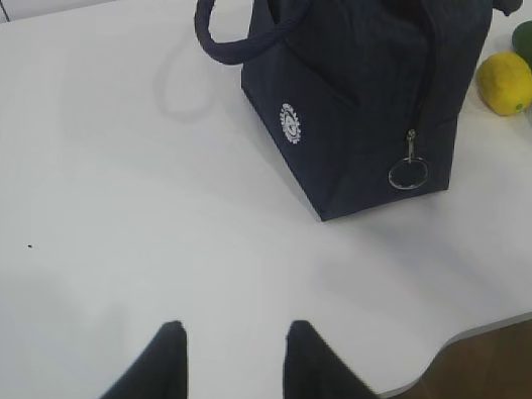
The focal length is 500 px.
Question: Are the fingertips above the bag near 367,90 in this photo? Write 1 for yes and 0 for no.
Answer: 0.

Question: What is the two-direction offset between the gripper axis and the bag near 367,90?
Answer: Move the gripper 0.092 meters to the right and 0.037 meters up.

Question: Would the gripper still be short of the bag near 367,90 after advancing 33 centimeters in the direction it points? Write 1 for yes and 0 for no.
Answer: 0

